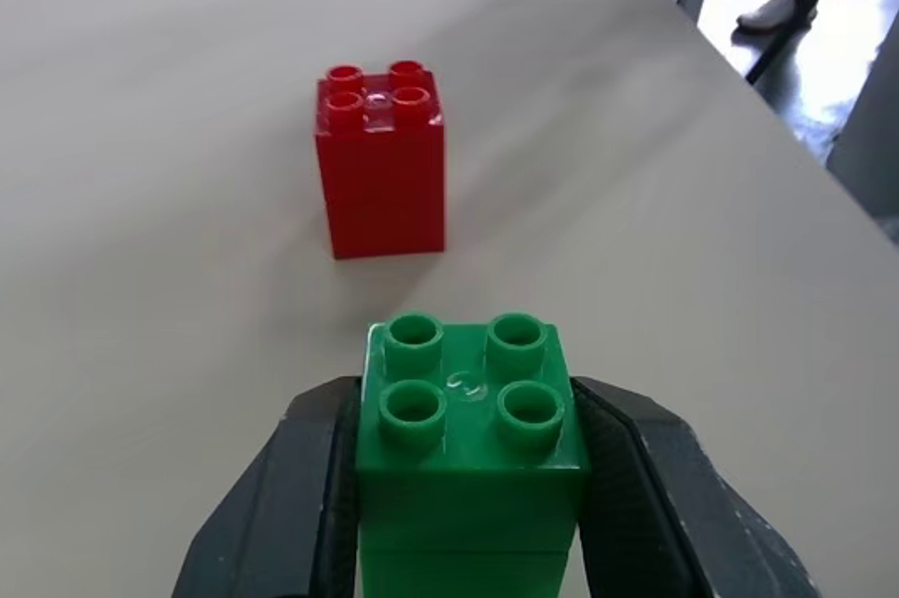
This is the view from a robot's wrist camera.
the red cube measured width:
32 mm
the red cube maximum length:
49 mm
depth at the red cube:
167 mm
